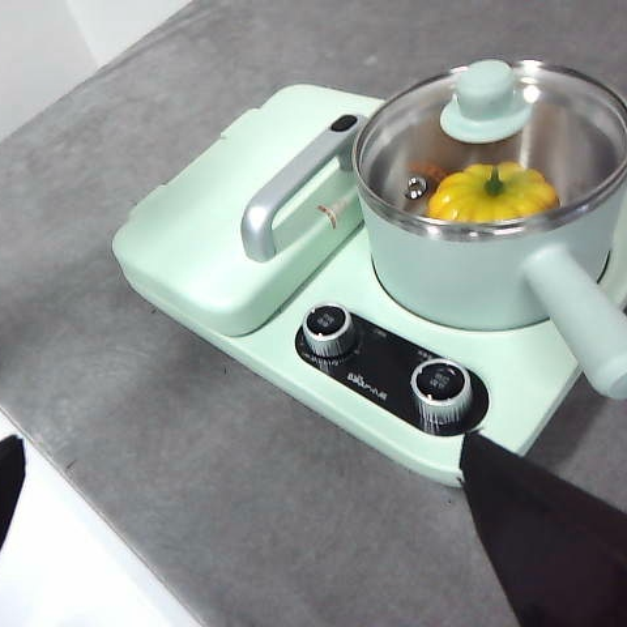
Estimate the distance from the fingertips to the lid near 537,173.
About 33.8 cm.
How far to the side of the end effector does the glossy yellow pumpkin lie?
Right by 16.6 cm.
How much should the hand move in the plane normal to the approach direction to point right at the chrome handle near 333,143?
Right by 6.7 cm, then up by 3.1 cm.
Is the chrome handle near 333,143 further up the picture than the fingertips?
Yes.
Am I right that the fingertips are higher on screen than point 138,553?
Yes.
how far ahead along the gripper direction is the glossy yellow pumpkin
About 27.1 cm.
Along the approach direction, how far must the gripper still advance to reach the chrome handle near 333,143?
About 34.2 cm.
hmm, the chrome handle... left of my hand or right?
Right.
